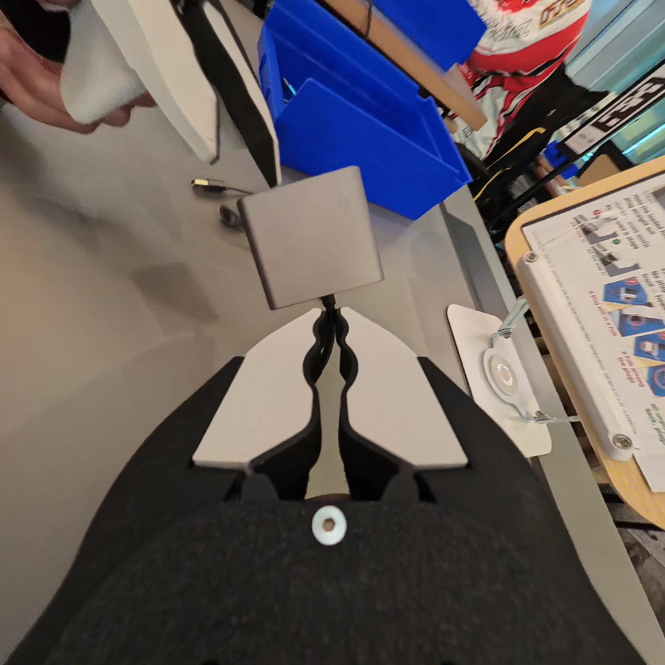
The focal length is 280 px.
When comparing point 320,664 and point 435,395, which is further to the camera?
point 435,395

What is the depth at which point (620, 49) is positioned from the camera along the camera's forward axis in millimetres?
4093

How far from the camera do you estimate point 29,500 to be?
140 mm

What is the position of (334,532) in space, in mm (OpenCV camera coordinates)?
(0, 37, 51)

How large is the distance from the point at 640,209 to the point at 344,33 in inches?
17.29

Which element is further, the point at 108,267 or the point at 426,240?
the point at 426,240

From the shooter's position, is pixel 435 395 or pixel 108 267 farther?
pixel 108 267

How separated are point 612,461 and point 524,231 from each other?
25.2cm

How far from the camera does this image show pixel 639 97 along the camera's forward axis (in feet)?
2.635

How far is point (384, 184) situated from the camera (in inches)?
16.03

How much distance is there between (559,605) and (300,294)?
0.119m

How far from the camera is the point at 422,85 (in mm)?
676

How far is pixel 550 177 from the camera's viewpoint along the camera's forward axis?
3.244ft

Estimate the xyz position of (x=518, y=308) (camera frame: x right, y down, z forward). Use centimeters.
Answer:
(24.9, -3.2, 37.3)

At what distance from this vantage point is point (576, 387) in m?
0.265

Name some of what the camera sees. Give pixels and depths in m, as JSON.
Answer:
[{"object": "grey table", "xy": [90, 287], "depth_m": 0.191}, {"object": "grey square USB hub", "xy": [311, 239], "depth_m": 0.128}]

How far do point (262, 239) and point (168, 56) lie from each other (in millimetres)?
67

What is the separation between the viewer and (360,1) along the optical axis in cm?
51.3
